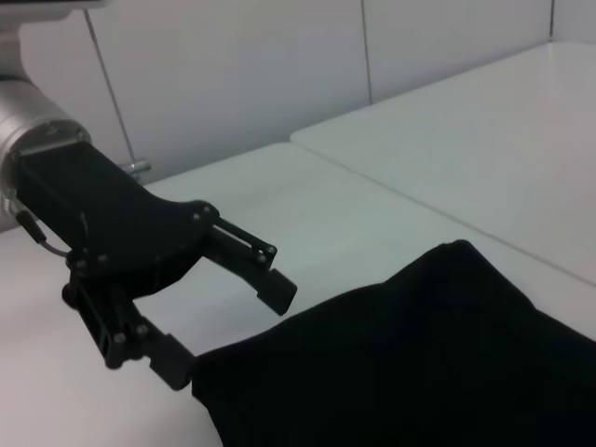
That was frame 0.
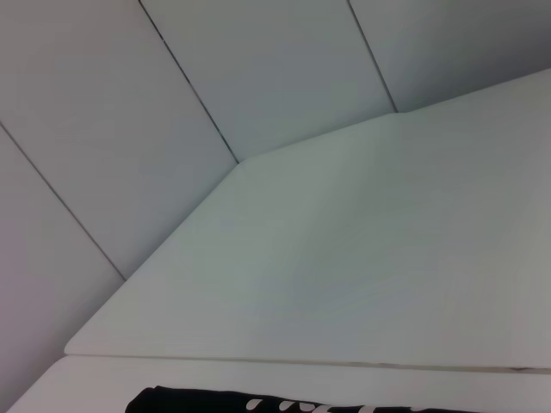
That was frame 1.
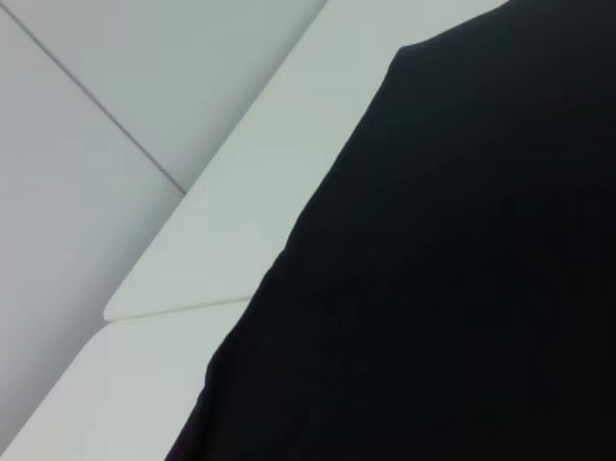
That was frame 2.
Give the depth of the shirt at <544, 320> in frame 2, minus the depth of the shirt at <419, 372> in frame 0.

63 mm

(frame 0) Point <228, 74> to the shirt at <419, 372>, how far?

570 mm

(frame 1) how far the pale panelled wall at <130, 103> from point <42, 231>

293 mm

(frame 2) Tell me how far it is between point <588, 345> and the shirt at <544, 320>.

33 mm

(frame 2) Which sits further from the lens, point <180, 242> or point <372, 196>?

point <180, 242>

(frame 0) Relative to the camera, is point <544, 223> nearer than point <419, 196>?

yes

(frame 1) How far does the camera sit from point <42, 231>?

866 mm

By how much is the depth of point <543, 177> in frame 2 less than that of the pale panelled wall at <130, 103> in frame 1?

475 mm

